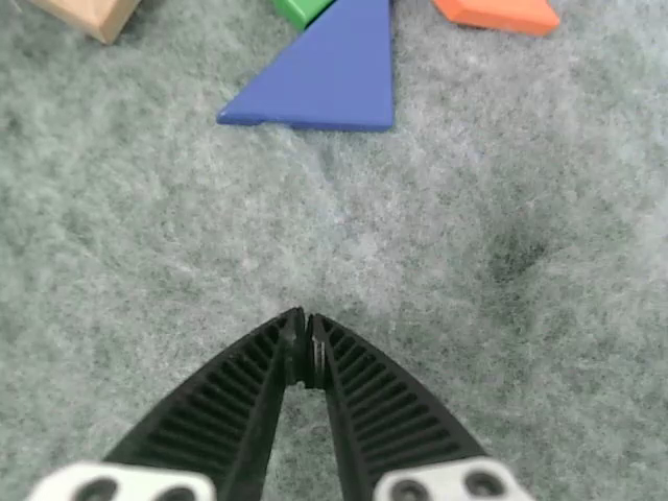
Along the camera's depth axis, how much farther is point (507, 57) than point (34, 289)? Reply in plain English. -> Depth-wise, point (507, 57) exceeds point (34, 289) by 2.9 cm.
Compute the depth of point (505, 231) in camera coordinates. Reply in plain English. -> The range from the camera to point (505, 231) is 14.8 cm.
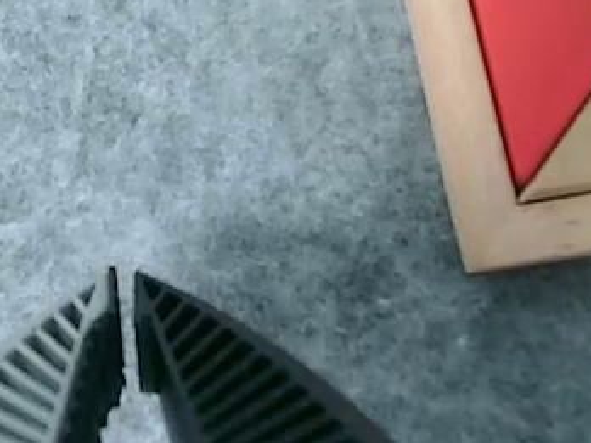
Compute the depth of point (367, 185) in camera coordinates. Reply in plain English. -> The range from the camera to point (367, 185) is 14.2 cm.
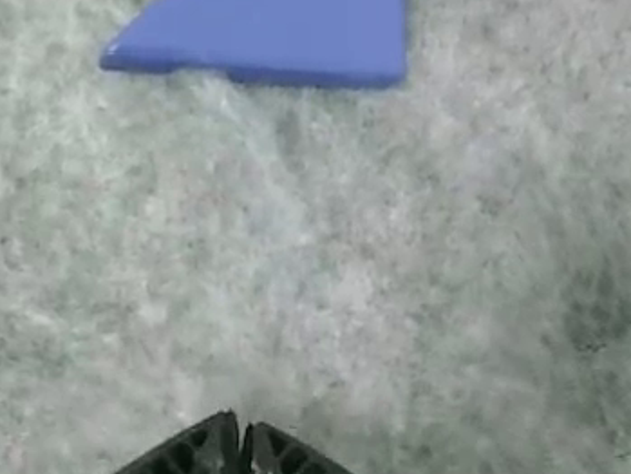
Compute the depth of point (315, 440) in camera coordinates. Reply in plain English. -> The range from the camera to point (315, 440) is 13.4 cm.
